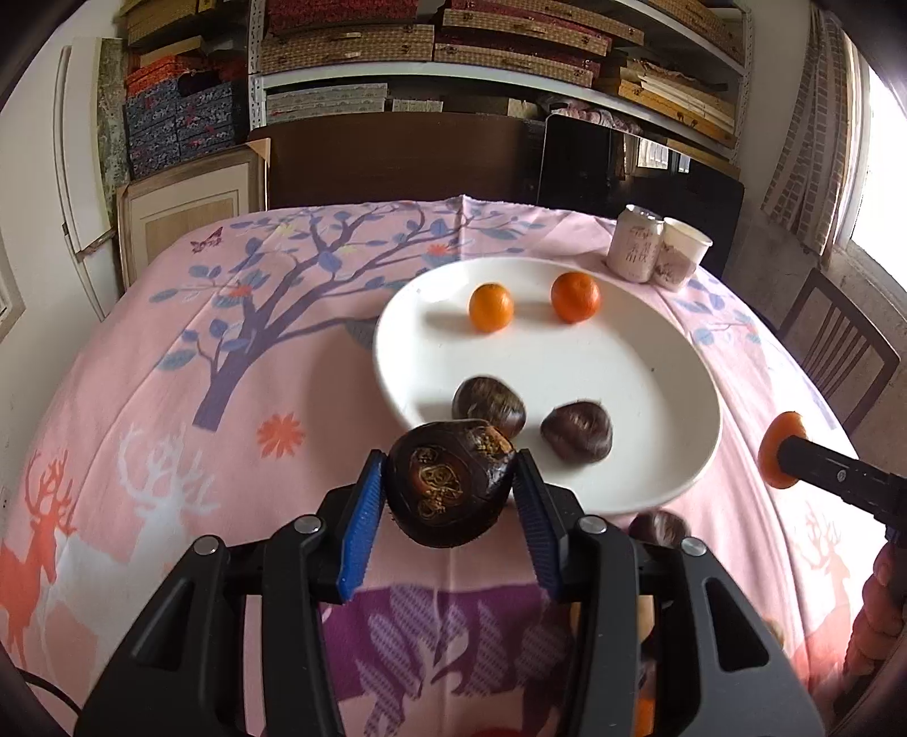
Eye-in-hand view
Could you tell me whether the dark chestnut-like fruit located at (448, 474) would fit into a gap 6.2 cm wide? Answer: Yep.
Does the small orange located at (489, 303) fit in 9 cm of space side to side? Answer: Yep.
